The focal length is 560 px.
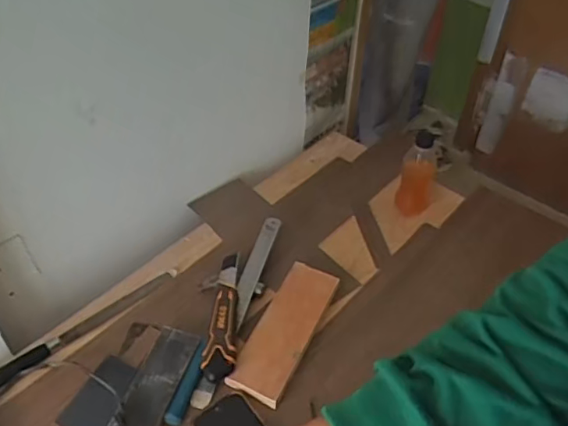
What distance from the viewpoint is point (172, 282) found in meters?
0.862

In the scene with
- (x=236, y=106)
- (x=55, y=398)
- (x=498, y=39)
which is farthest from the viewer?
(x=498, y=39)

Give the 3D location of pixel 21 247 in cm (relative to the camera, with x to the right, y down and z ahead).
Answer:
(-38.7, 5.1, 81.7)

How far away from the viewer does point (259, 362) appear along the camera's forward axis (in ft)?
2.535

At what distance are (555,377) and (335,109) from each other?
927 mm

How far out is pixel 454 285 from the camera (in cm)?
91.9

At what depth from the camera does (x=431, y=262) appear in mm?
942

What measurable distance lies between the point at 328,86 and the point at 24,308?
27.46 inches

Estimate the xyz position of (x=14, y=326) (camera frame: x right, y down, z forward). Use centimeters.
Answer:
(-42.7, 18.0, 87.7)

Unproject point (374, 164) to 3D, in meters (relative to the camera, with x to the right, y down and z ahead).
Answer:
(0.178, -0.097, 1.107)

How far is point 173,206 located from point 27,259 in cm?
27.6

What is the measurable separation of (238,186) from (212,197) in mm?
55

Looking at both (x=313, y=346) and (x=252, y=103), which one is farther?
(x=252, y=103)

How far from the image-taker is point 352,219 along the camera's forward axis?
98.4cm

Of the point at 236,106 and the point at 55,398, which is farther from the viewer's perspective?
the point at 236,106

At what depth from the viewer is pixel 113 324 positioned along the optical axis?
812 mm

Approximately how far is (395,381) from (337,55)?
86.4cm

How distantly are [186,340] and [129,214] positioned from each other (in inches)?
12.40

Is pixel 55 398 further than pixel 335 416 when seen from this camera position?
Yes

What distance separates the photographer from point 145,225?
3.373 ft

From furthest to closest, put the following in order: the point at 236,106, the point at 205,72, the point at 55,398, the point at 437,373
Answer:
the point at 236,106 → the point at 205,72 → the point at 55,398 → the point at 437,373

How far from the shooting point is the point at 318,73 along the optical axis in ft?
3.677

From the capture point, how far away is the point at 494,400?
1.135 feet
